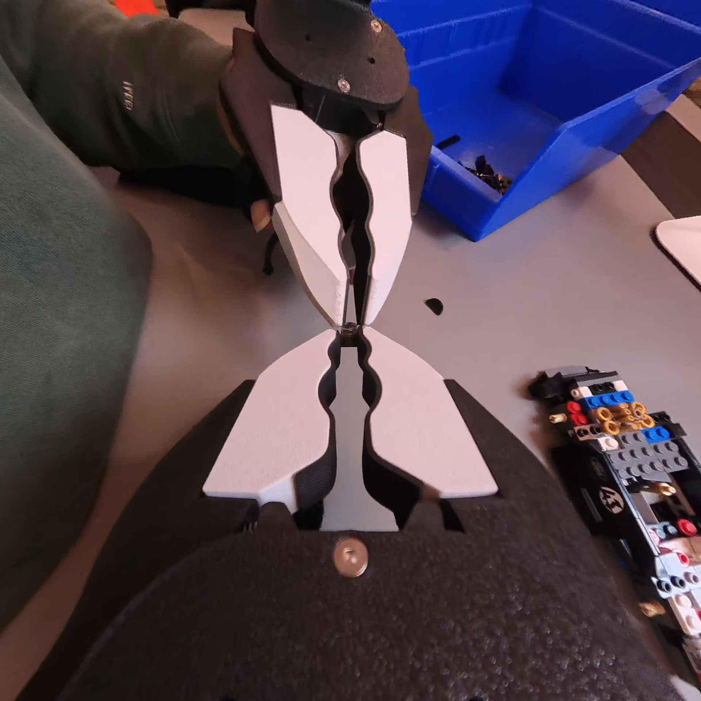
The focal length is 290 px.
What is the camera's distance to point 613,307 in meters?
0.25

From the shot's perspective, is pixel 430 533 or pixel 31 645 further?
pixel 31 645

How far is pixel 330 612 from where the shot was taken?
0.04 metres

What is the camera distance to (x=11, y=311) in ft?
0.42

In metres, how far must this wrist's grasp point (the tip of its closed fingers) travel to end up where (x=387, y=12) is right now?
0.32

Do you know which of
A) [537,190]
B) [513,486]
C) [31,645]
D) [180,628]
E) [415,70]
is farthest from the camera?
[415,70]

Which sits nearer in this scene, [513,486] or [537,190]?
[513,486]

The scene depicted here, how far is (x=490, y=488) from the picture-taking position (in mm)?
64

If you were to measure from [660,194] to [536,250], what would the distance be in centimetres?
19.9

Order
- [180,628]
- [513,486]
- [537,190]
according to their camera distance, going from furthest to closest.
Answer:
[537,190], [513,486], [180,628]

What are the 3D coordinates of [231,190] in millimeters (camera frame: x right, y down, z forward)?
(-108, -146, 267)

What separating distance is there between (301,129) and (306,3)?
5.7cm

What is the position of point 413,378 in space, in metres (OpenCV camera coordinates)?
(0.021, 0.009, 0.096)

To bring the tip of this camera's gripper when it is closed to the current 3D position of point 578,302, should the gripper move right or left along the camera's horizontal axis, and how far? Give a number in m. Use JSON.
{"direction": "right", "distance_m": 0.193}

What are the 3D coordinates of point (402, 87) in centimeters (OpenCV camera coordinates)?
(2.5, -12.7, 14.2)

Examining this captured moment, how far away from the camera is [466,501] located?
62 mm

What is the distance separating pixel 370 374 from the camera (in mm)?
100

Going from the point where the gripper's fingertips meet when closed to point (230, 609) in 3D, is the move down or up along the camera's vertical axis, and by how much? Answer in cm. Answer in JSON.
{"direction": "down", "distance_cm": 4.7}

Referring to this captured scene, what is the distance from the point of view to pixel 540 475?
0.07 meters

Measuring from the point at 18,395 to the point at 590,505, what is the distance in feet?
0.96

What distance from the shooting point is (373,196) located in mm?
133

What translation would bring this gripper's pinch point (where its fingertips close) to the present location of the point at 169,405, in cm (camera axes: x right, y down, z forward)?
(-11.4, 4.3, 4.1)

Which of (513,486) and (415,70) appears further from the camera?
(415,70)

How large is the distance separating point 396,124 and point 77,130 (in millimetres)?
263

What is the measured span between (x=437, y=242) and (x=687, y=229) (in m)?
0.26

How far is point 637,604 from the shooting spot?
0.16m

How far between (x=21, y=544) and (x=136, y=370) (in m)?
0.10
